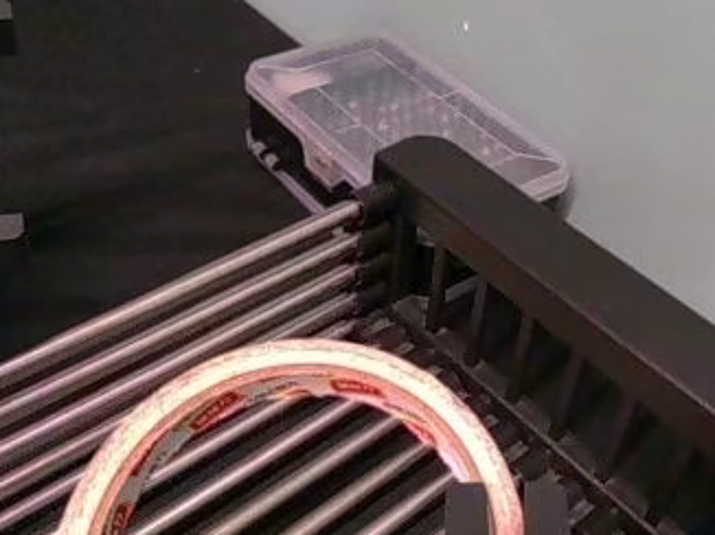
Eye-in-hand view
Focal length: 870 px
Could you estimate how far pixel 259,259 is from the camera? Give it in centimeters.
Its depth is about 30.7 cm.
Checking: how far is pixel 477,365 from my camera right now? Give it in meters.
Approximately 0.342 m.
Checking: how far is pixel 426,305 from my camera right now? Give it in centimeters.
It's about 37.0 cm away.
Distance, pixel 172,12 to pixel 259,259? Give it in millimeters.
roughly 360 mm
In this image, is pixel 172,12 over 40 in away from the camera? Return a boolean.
False
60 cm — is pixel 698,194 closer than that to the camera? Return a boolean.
True
